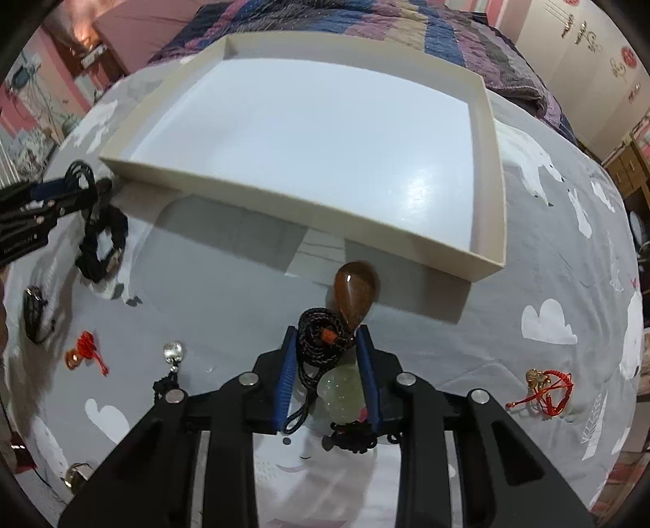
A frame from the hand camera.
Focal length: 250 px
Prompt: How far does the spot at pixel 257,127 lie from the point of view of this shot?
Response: Roughly 7.2 in.

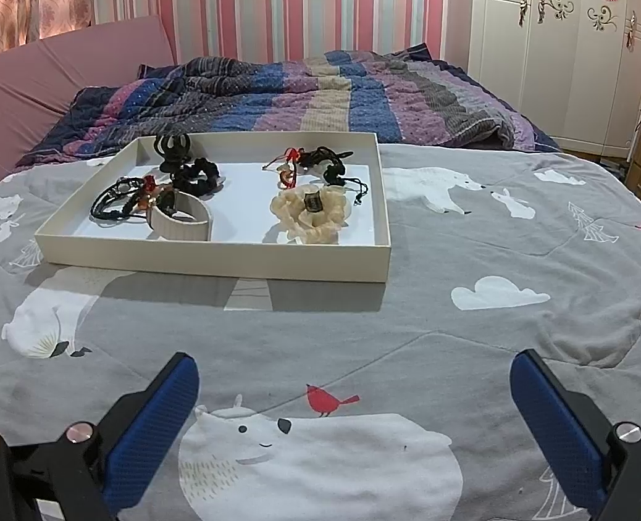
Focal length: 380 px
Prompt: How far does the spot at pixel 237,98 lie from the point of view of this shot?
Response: Roughly 61.4 in.

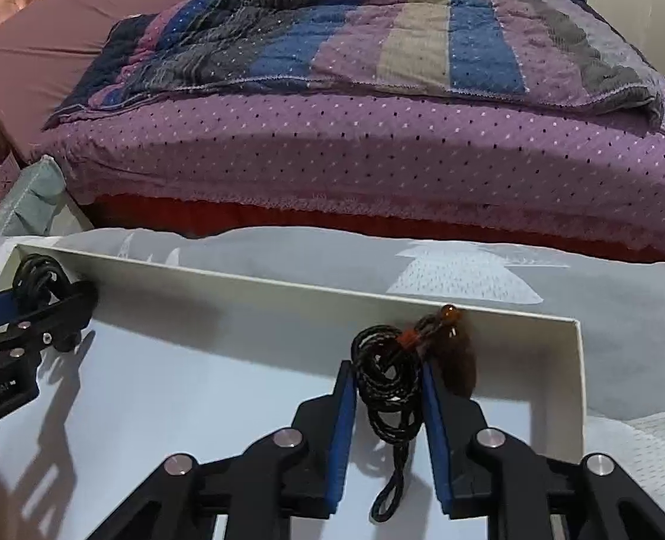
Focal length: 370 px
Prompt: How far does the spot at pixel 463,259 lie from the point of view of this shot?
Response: Roughly 6.8 in.

